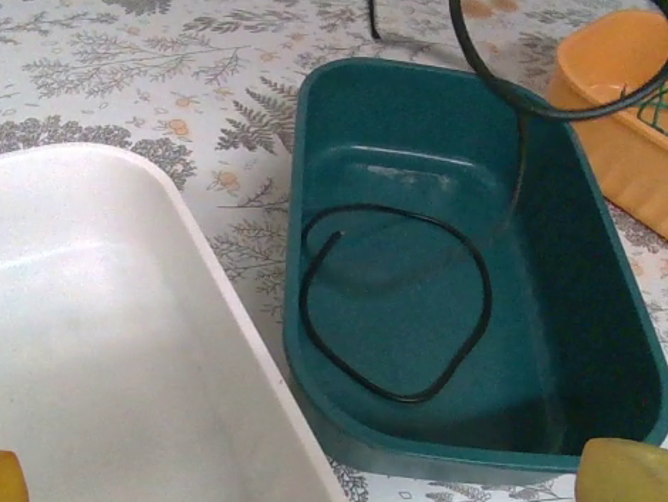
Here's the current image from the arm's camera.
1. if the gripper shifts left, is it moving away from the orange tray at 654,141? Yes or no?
yes
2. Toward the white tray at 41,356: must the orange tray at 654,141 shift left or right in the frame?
left
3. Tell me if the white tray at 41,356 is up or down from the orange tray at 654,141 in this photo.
down
